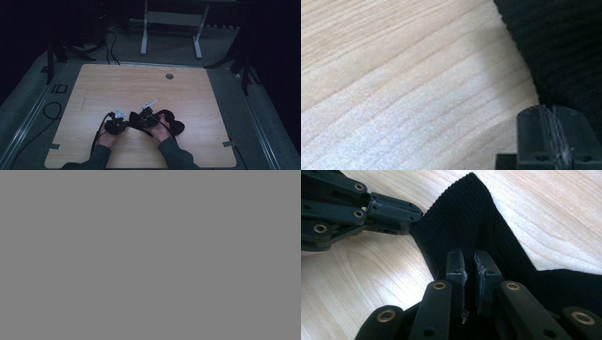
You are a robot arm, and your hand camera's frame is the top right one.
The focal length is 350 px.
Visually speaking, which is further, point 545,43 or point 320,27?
point 320,27

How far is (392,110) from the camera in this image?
121 mm

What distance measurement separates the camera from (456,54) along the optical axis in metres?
0.129

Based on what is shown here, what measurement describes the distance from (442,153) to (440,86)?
0.080 feet

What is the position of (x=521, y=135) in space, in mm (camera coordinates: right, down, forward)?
(17, 12, 80)

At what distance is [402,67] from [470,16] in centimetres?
3.3

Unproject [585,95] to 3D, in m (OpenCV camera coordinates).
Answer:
(0.040, 0.003, 0.100)

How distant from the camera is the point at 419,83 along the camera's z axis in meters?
0.125

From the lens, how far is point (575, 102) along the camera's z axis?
99 mm

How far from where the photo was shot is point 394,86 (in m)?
0.125

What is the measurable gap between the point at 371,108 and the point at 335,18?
0.134 ft

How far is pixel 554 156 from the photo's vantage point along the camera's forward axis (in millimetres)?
69

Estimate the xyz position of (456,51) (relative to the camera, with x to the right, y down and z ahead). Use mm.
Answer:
(2, -12, 130)

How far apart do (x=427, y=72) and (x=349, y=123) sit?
31 mm

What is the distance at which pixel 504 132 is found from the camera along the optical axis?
0.114 meters

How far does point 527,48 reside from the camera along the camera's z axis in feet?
0.334

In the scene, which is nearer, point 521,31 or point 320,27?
point 521,31

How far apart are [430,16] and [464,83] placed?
0.104 ft

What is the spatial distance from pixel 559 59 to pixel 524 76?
0.071 ft

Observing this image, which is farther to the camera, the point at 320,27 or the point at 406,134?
the point at 320,27

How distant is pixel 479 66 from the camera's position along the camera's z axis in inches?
4.98
